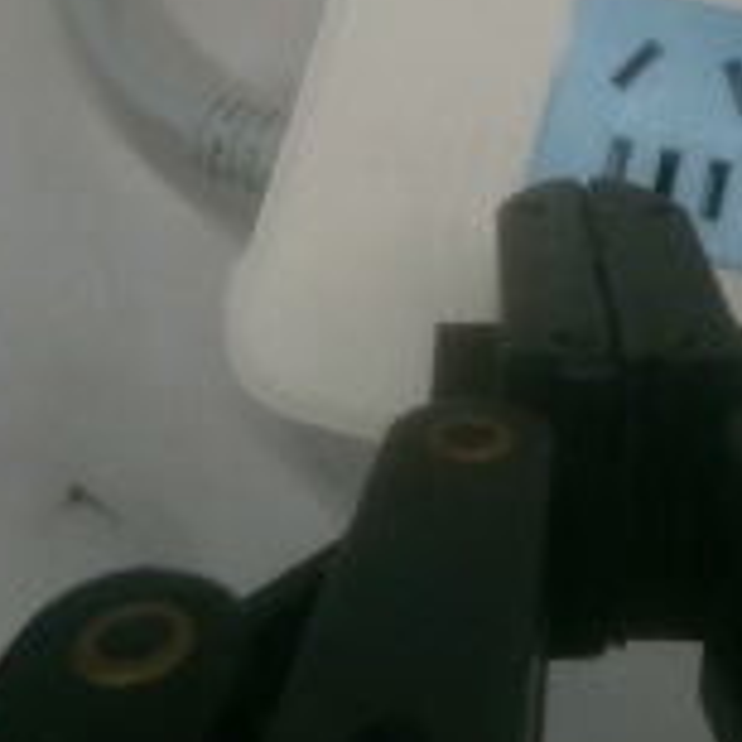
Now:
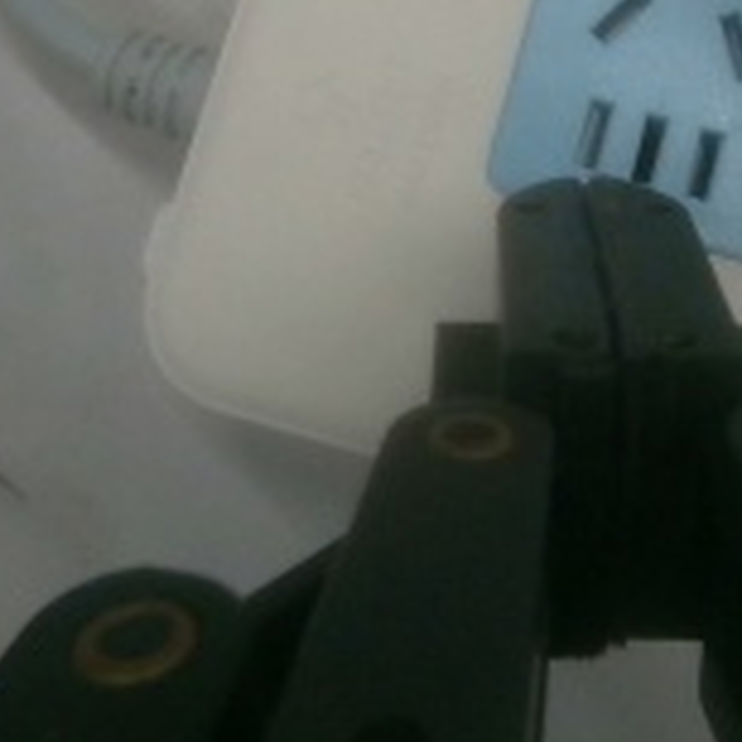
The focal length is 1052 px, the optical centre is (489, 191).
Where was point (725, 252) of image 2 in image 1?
[733, 267]
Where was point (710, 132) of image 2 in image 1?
[719, 162]
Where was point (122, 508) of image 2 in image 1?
[205, 529]
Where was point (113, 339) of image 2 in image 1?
[198, 375]
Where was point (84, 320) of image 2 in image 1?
[173, 359]
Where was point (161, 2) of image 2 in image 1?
[241, 80]
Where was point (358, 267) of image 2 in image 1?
[413, 288]
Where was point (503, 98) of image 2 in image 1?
[535, 139]
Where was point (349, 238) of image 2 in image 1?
[404, 263]
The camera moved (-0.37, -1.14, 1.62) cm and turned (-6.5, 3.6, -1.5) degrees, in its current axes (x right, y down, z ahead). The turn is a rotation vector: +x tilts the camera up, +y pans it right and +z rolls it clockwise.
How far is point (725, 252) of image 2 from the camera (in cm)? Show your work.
In image 1: (733, 267)
Lens distortion: small
Without the rotation = (733, 267) rotated by (6.5, -3.6, 1.5) degrees = (663, 153)
Shift in y = 153 - 252 = -99 px
Pixels from centre = 153 - 191 = -38 px
Depth = (focal length * move down - pixels from centre * move ahead) / shift = (1052 * (-1.14) - (-38) * 1.62) / (-99) = (-1199.28 - (-61.56)) / (-99) = -1137.72 / (-99) = 11.5 cm
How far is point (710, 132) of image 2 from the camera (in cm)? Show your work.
In image 1: (719, 162)
Lens distortion: small
Without the rotation = (719, 162) rotated by (6.5, -3.6, 1.5) degrees = (655, 48)
Shift in y = 48 - 132 = -84 px
Pixels from centre = 48 - 191 = -143 px
Depth = (focal length * move down - pixels from centre * move ahead) / shift = (1052 * (-1.14) - (-143) * 1.62) / (-84) = (-1199.28 - (-231.66)) / (-84) = -967.62 / (-84) = 11.5 cm
